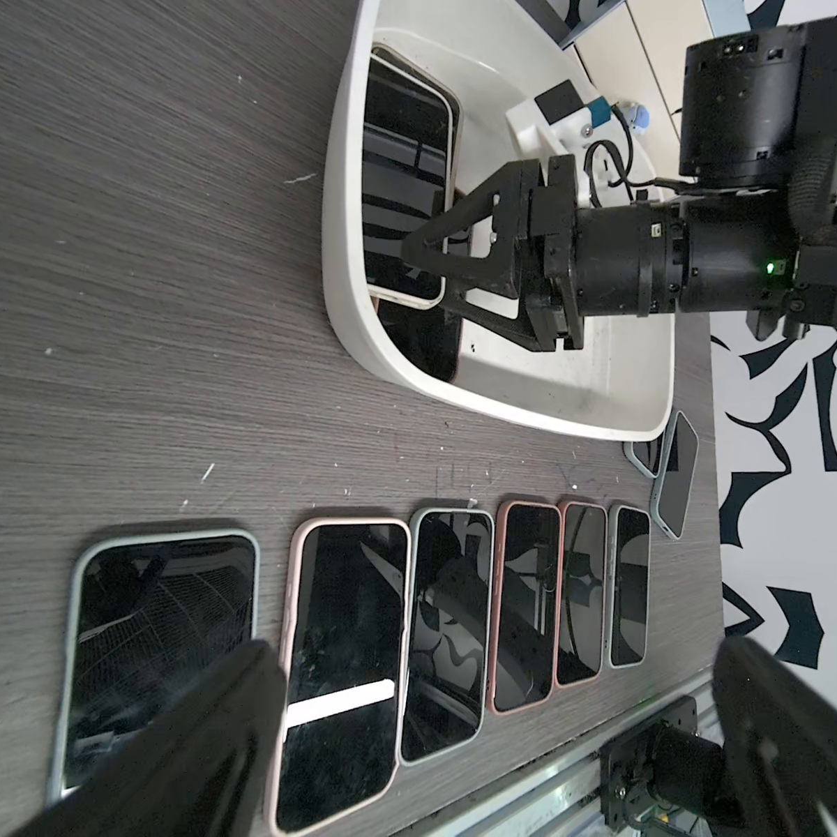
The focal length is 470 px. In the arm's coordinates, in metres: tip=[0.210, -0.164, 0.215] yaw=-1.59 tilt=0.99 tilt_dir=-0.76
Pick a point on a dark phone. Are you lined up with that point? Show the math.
Dark phone: pixel (526, 582)
Where the gripper would land if lowered straight down: (202, 573)
Error right in the picture ~ 0.241 m
Error up in the picture ~ -0.029 m
Picture right, in the arm's axes = (cos(yaw), sin(yaw)) = (cos(-1.59), sin(-1.59)) = (-0.019, -1.000)
Picture up, in the arm's axes = (-sin(yaw), cos(yaw)) = (1.000, -0.019)
Move = error right * picture right + error up * picture up = 0.241 * (-0.019, -1.000) + (-0.029) * (1.000, -0.019) = (-0.034, -0.240) m
Goal = tip + move = (0.210, -0.164) + (-0.034, -0.240) = (0.176, -0.404) m
Distance to move = sqrt((-0.034)**2 + (-0.240)**2) = 0.242 m
Lined up (within 0.02 m)? 0.242 >= 0.02, so no
